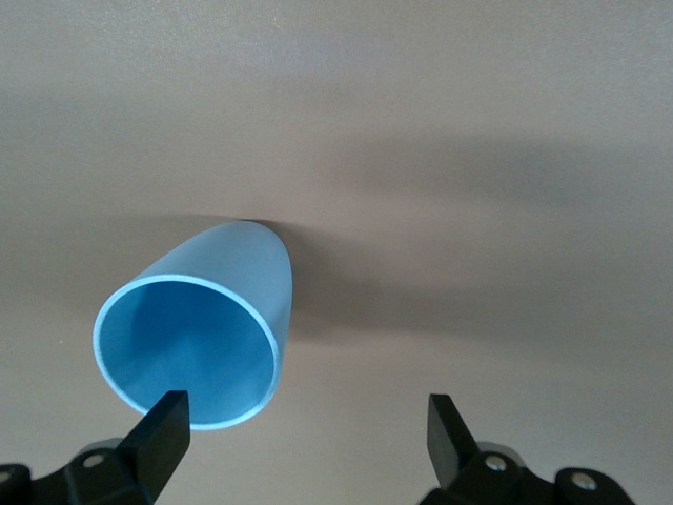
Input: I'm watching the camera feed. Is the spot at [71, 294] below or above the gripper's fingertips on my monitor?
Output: Above.
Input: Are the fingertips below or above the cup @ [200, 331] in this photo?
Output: Below.
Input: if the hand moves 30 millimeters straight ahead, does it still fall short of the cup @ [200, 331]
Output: Yes.
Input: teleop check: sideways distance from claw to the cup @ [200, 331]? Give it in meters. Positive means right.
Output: -0.067
